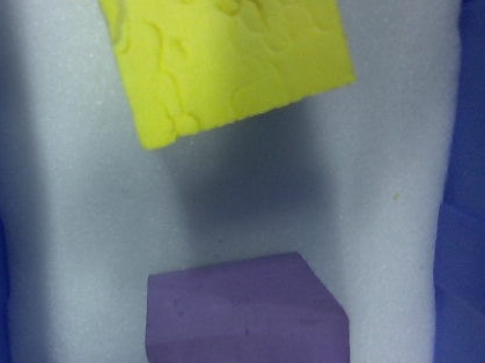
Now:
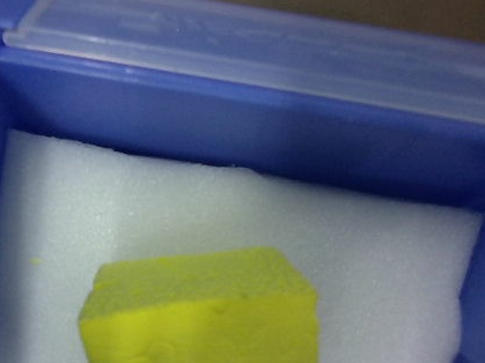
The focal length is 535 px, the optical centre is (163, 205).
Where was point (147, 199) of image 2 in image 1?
out of view
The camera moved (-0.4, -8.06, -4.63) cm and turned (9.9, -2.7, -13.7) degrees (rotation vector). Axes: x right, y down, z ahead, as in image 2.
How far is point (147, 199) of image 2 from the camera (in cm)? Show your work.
Same point in image 1: out of view, so can't triangulate
Depth ≈ 20.1 cm
